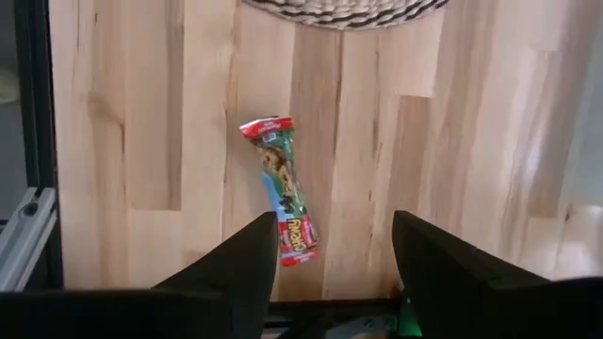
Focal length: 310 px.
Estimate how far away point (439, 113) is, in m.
0.278
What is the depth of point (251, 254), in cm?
7.1
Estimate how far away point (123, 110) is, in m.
0.233
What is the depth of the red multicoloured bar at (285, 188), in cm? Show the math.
True size ≈ 13.0 cm
Opposite edges: (264, 118), (308, 260)
Apparent size = √((308 − 264)² + (260 − 118)²) = 149 px
Distance from the camera = focal length × true size / apparent size = 310 × 13.0 / 149 = 27.0 cm
